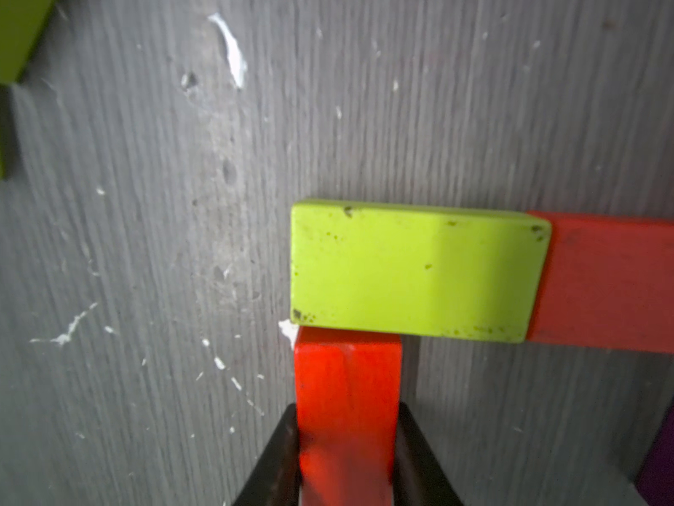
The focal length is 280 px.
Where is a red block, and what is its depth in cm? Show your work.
Position in the image: (346, 362)
Opposite edges: (297, 416), (397, 416)
Apparent size = 397 - 297 = 100 px
Actual size ~ 2.7 cm
Depth = focal length * actual size / apparent size = 280 * 2.7 / 100 = 7.6 cm
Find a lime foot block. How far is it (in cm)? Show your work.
Position in the image: (403, 269)
Opposite edges: (291, 260), (539, 279)
Apparent size = sqrt((539 - 291)**2 + (279 - 260)**2) = 249 px
Actual size ~ 5.8 cm
Depth = focal length * actual size / apparent size = 280 * 5.8 / 249 = 6.5 cm
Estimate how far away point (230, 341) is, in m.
0.093
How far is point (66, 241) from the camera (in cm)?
8.8
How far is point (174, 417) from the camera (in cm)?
10.2
